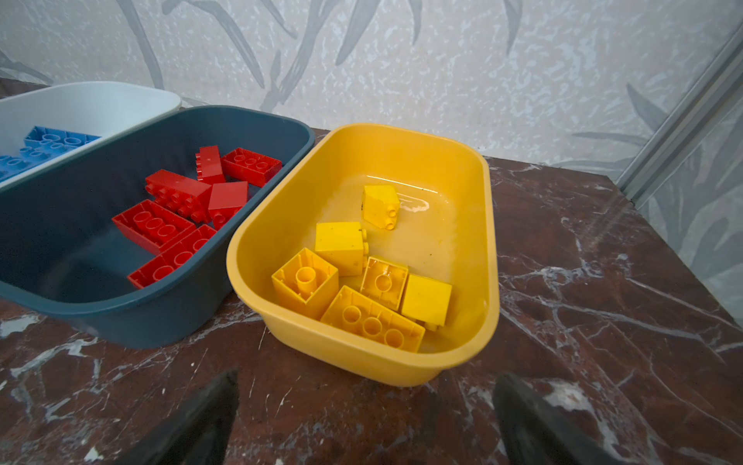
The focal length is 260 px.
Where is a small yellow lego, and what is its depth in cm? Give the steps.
Pixel: (380, 202)
Endpoints: (362, 203), (399, 209)
Span in pixels = sqrt((399 - 362)^2 + (209 - 203)^2) = 37 px
Physical span: about 3.9 cm
Distance = focal length * physical span / span in pixels = 260 * 3.9 / 37 = 27.4 cm
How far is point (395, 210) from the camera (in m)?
0.25
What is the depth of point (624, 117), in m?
0.37
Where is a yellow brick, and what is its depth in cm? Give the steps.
Pixel: (305, 281)
Endpoints: (280, 267), (331, 301)
Span in pixels = sqrt((331 - 280)^2 + (301 - 267)^2) = 61 px
Physical span: about 4.0 cm
Distance = focal length * physical span / span in pixels = 260 * 4.0 / 61 = 17.0 cm
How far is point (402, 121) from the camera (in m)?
0.43
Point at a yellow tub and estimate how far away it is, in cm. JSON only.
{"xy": [442, 236], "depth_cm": 27.2}
